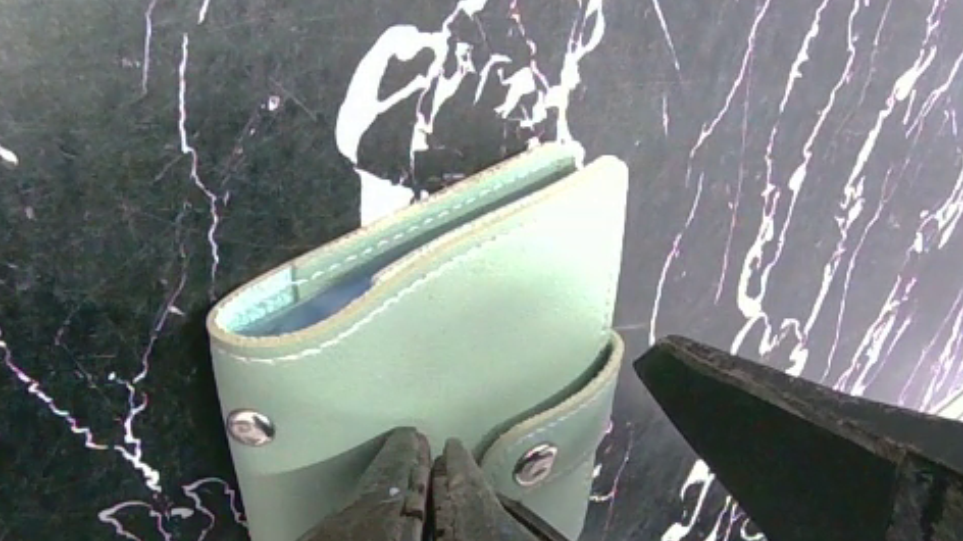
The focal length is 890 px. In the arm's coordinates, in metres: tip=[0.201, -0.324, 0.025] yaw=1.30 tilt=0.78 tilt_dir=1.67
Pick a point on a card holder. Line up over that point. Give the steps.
Card holder: at (427, 325)
Spot straight below the gripper: (380, 415)
Gap right in the image ≈ -0.001 m
Gap up in the image ≈ 0.026 m
Image right, in the arm's axes = (cos(yaw), sin(yaw)) = (cos(1.30), sin(1.30)) = (0.267, 0.964)
Image up, in the arm's axes = (-sin(yaw), cos(yaw)) = (-0.964, 0.267)
Move = gap right * image right + gap up * image up = -0.001 * (0.267, 0.964) + 0.026 * (-0.964, 0.267) = (-0.025, 0.006) m
Target = tip + move = (0.201, -0.324) + (-0.025, 0.006) = (0.176, -0.318) m
Length of the move = sqrt((-0.025)^2 + 0.006^2) = 0.026 m
Already lined up (within 0.02 m)? 0.026 >= 0.02, so no
